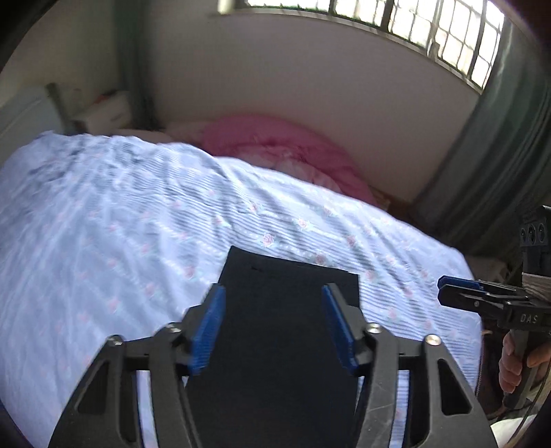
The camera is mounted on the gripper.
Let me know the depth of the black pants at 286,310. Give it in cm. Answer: About 25.1 centimetres.
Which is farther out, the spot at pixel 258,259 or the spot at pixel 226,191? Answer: The spot at pixel 226,191.
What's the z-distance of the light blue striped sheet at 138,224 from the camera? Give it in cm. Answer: About 29.8 centimetres.
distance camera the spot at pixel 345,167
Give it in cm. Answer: About 103.5 centimetres.
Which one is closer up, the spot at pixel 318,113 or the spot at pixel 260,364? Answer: The spot at pixel 260,364.
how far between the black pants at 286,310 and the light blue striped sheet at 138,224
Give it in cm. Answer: About 26.7 centimetres.
